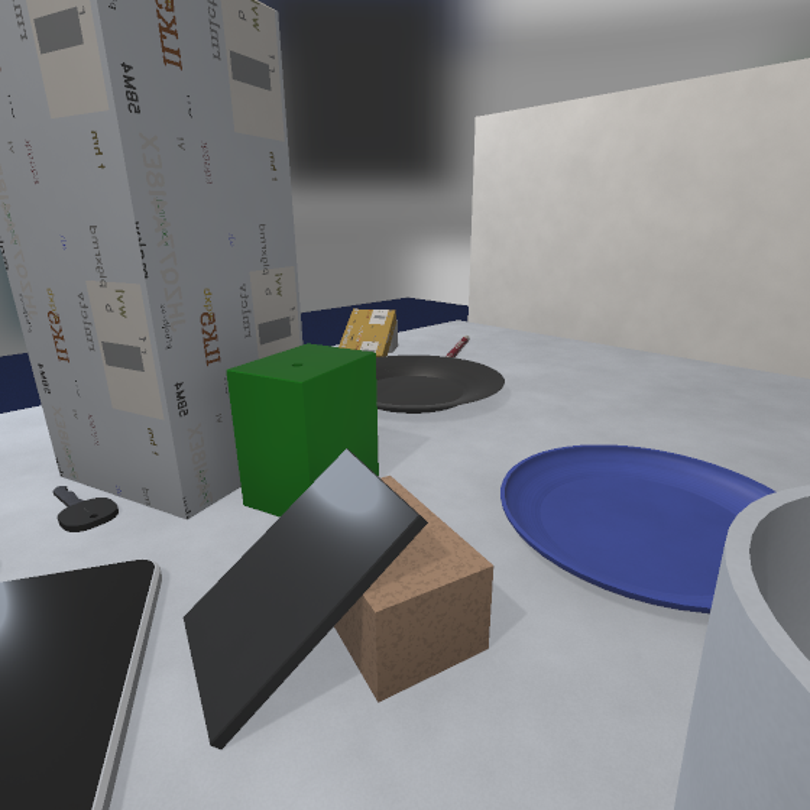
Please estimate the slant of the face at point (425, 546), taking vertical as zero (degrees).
90°.

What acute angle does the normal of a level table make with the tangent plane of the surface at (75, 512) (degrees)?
88°.

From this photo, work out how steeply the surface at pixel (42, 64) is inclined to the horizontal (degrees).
90°.

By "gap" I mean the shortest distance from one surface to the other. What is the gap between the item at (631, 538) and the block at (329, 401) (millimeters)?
77 millimeters.

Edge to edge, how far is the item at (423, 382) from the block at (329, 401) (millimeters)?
68 millimeters.

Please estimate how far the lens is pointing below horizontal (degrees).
20°.

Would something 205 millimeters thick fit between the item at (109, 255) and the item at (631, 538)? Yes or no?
No.

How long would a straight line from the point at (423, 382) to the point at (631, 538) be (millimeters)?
266 millimeters.

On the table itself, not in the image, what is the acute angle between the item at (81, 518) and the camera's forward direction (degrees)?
50°.

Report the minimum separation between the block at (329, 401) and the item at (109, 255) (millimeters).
16 millimeters.

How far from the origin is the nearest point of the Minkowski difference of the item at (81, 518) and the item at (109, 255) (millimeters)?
7 millimeters.

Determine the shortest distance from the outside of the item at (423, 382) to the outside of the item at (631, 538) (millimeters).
90 millimeters.

